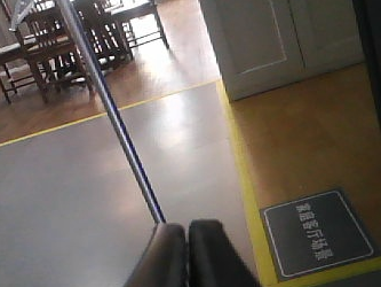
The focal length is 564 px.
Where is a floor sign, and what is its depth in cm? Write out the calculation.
Pixel: (317, 232)
Edge pixels: (270, 245), (359, 221)
Size in the image = √((359 - 270)² + (245 - 221)²) = 92 px
Physical size ≈ 29.8 cm
Distance = focal length · physical size / size in the image = 564 · 29.8 / 92 = 182.7 cm
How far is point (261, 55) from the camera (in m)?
3.45
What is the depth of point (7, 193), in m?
3.22
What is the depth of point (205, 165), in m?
2.68
